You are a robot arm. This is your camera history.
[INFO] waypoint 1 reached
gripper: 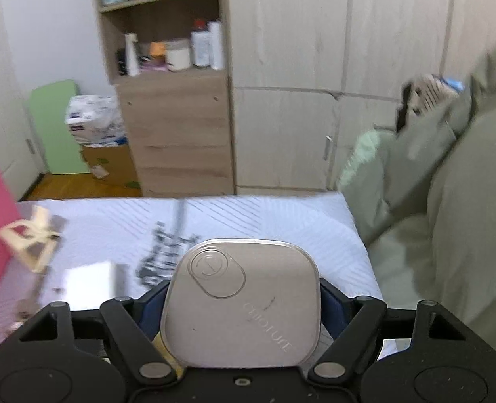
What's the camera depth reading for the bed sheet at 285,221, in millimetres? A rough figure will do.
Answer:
255 millimeters.
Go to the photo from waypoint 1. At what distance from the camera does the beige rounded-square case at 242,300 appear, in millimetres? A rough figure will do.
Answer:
109 millimeters.
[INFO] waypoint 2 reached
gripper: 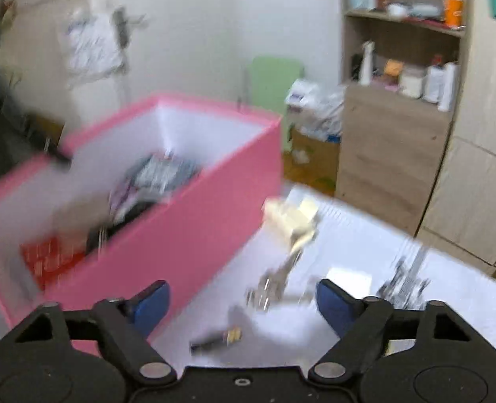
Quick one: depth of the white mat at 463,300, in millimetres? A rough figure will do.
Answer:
231 millimeters.
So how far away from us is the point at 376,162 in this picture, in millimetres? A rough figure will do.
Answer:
1178 millimeters.
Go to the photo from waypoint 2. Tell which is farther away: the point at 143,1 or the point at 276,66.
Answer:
The point at 276,66.
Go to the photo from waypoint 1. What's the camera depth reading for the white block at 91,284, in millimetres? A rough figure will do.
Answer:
176 millimeters.
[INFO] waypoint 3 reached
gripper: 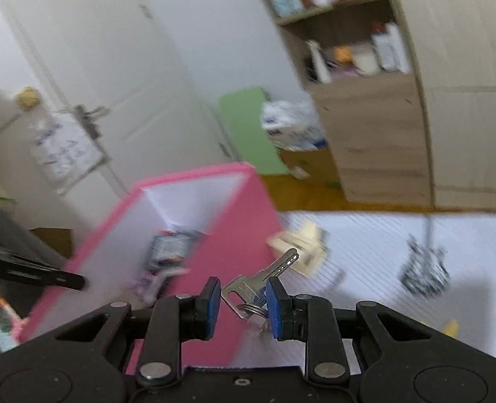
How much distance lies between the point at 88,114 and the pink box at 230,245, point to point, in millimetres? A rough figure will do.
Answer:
1380 millimeters.
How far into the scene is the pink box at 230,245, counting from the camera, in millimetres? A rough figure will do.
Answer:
267 millimeters.
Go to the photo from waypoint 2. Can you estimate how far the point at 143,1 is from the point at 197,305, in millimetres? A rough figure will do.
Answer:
1504 millimeters.
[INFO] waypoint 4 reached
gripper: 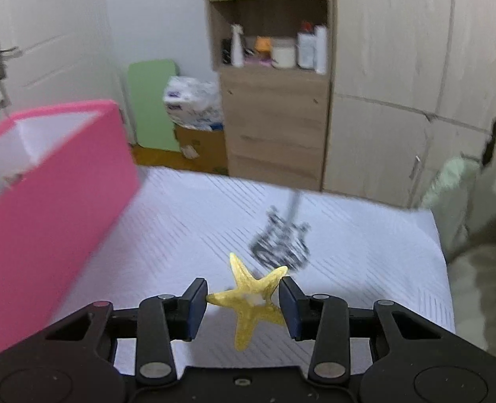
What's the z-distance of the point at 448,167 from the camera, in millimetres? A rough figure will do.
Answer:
867 millimeters.
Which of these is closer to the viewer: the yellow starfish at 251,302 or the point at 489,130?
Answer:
The yellow starfish at 251,302.
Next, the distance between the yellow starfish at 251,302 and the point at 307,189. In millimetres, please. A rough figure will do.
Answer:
1225 millimeters.
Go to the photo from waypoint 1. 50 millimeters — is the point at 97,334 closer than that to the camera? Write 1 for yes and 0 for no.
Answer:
0
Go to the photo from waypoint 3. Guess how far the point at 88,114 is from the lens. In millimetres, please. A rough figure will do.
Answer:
1290 millimeters.
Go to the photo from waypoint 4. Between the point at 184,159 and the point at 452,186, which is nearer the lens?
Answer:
The point at 452,186.
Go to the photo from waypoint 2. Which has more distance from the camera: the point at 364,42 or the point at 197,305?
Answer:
The point at 364,42.
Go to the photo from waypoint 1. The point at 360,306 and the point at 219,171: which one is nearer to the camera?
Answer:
The point at 360,306.
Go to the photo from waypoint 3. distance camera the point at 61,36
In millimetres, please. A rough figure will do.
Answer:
1113 millimeters.
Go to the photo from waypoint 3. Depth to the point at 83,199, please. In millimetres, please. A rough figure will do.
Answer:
1286 millimeters.
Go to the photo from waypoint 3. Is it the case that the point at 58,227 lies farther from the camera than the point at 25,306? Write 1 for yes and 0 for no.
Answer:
1
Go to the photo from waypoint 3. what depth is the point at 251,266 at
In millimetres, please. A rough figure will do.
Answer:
294 millimeters.
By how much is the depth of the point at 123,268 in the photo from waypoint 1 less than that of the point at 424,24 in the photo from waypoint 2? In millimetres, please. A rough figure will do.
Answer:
539 millimeters.
